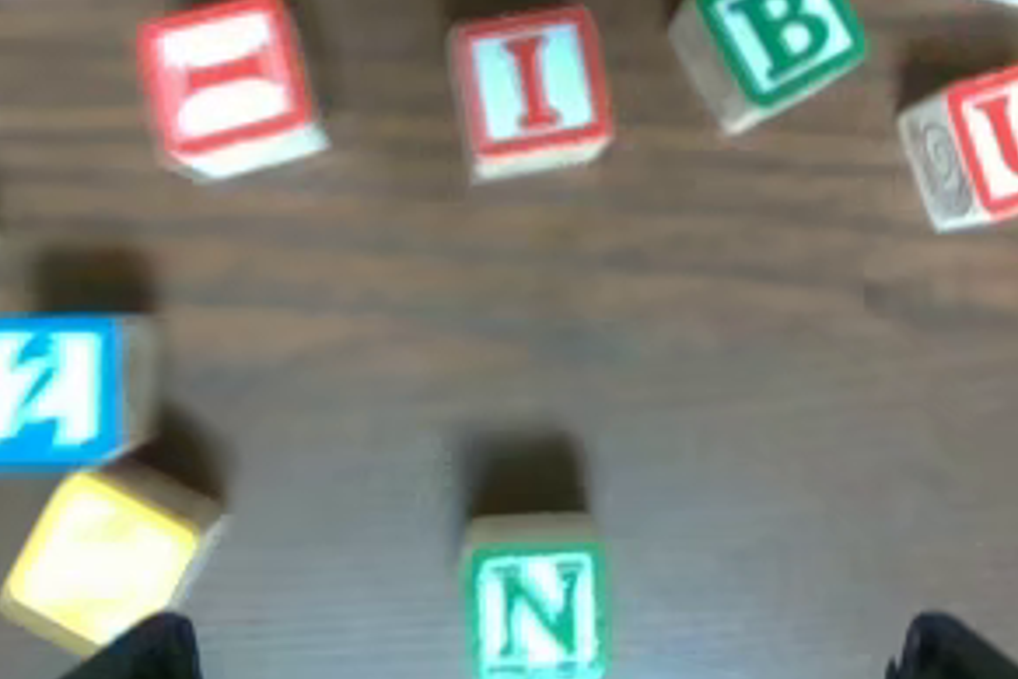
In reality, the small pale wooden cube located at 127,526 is 3cm wide.
